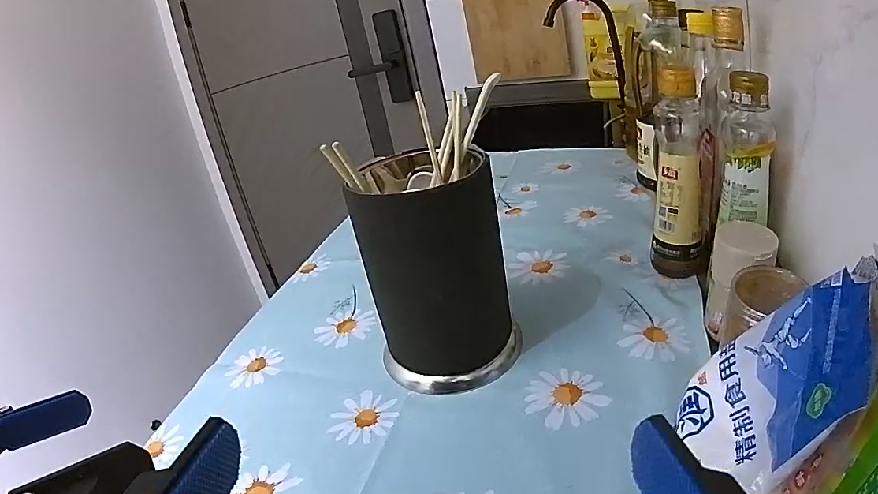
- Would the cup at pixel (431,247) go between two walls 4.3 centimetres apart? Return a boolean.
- false
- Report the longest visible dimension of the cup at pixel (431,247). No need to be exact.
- 20 centimetres
